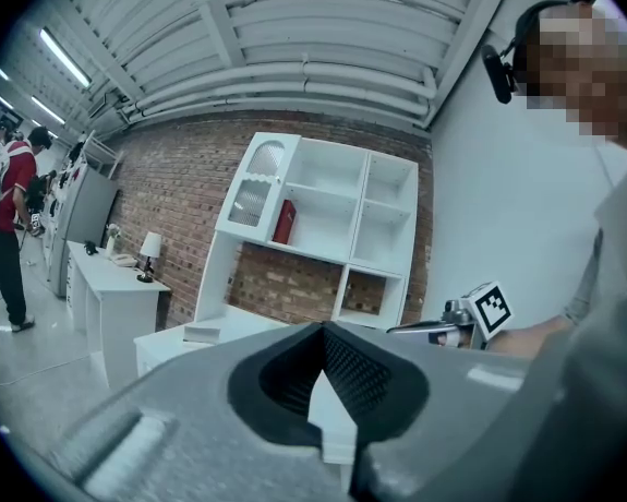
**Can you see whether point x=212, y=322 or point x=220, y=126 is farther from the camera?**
point x=220, y=126

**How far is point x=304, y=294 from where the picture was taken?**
104.2 centimeters

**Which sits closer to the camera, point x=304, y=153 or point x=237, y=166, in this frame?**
point x=304, y=153

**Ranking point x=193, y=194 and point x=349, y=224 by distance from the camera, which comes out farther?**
point x=193, y=194

